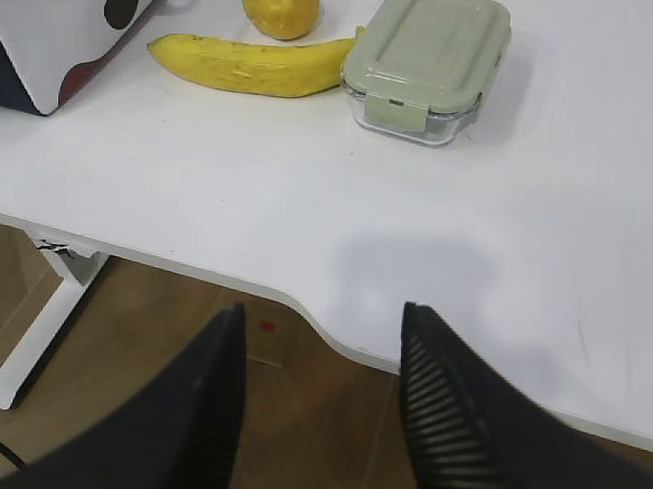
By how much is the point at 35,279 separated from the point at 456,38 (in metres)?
1.17

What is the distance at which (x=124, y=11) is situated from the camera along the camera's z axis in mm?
458

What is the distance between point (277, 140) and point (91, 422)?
2.864ft

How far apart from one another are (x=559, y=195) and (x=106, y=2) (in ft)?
1.24

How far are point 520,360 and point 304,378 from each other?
2.753 feet

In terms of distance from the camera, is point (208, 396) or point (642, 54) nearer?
point (208, 396)

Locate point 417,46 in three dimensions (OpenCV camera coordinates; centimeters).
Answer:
(6.4, -14.0, 38.5)

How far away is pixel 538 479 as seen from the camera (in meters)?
0.06

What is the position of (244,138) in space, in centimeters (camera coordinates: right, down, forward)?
(-6.4, -8.4, 43.0)

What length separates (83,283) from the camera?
47.27 inches

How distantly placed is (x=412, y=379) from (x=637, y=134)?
40.5cm

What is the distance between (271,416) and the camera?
42.73 inches

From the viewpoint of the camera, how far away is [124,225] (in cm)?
38.3

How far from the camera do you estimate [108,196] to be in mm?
398

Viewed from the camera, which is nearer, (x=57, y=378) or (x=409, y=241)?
(x=409, y=241)

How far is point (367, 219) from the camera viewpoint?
15.17 inches

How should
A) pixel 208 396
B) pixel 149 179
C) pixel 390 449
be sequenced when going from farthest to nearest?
pixel 390 449 > pixel 149 179 > pixel 208 396

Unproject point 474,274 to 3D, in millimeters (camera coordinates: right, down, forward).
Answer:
(96, 20, 360)

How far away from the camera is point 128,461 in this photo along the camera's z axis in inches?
2.64

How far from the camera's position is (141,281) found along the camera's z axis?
49.26 inches

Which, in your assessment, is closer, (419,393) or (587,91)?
(419,393)

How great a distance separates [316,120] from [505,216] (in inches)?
6.53

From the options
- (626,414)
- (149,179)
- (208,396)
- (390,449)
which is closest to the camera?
(208,396)
